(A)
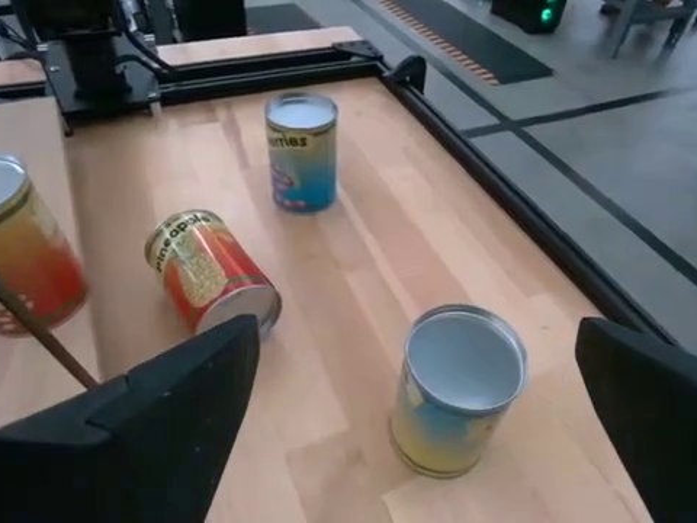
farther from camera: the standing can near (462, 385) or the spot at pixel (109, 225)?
the spot at pixel (109, 225)
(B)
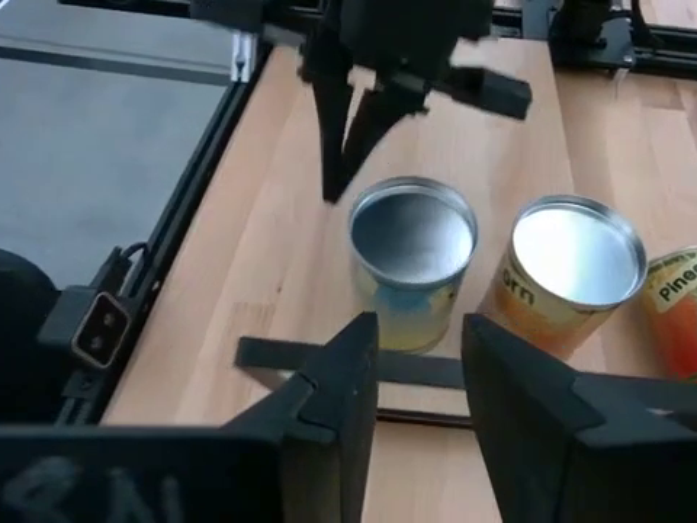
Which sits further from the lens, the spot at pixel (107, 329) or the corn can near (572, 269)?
the spot at pixel (107, 329)
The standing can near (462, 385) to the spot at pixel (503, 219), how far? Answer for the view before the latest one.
around 27.6 cm
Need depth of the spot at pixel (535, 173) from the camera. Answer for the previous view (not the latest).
around 201.9 cm
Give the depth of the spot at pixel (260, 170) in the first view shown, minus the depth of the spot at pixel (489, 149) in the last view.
12.2 cm
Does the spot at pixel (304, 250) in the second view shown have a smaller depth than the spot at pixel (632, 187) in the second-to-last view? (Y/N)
Y
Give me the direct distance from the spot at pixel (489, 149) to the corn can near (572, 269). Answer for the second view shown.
around 20.4 cm
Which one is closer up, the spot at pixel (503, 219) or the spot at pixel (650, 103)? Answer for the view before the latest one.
the spot at pixel (503, 219)
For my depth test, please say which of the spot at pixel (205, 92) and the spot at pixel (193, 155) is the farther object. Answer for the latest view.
the spot at pixel (205, 92)
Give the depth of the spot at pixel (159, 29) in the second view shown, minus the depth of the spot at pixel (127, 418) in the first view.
201.3 cm
